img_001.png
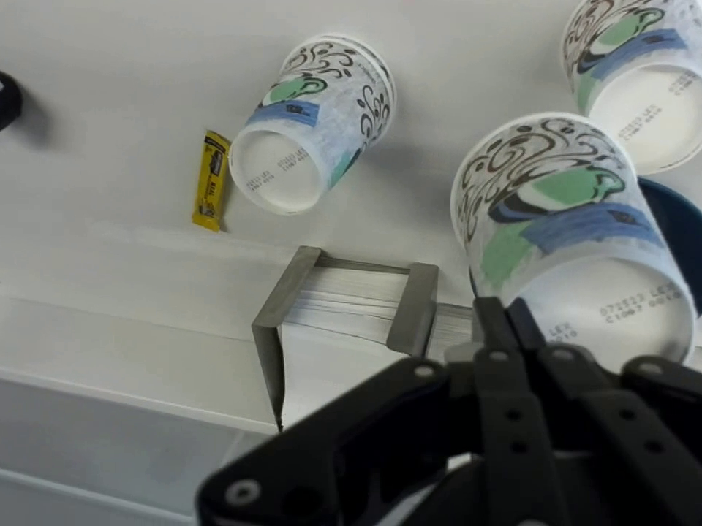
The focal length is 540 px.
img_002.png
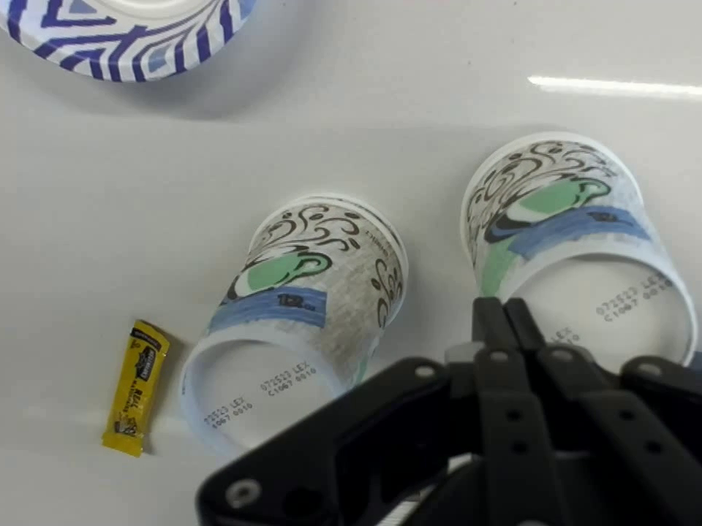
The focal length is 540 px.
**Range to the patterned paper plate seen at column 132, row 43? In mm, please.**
around 243 mm

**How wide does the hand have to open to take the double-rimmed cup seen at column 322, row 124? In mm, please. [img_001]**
around 69 mm

